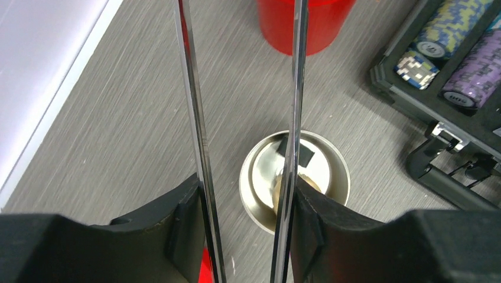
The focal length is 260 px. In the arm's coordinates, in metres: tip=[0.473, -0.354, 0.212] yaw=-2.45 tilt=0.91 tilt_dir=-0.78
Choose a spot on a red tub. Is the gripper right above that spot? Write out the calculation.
Red tub: pixel (279, 23)
Spot straight below the gripper: (265, 161)
Error right in the image ≈ 0.018 m
Error up in the image ≈ 0.138 m
Image right, in the arm's axes = (cos(yaw), sin(yaw)) = (cos(-2.45), sin(-2.45)) = (-0.770, -0.638)
Image up, in the arm's axes = (-sin(yaw), cos(yaw)) = (0.638, -0.770)
Move = error right × image right + error up × image up = 0.018 × (-0.770, -0.638) + 0.138 × (0.638, -0.770) = (0.074, -0.118) m
Target = tip + move = (0.473, -0.354) + (0.074, -0.118) = (0.547, -0.472) m
Distance to move = √(0.074² + (-0.118)²) = 0.139 m
Lined up (within 0.02 m)? 0.139 ≥ 0.02, so no
